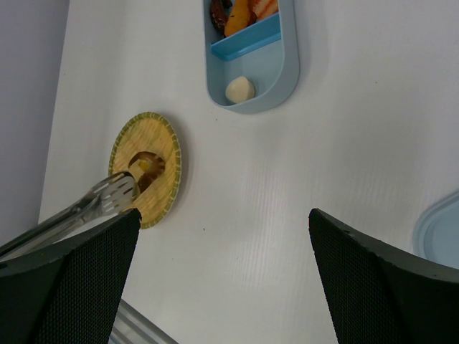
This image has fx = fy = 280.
(1) How far in front of the end effector tip, along its axis, is the round yellow plate at (164,199) in inches? Round it.
Solution: about 6 inches
(2) Should you shift left or right to be lined up with the round yellow plate at (164,199)?
Solution: left
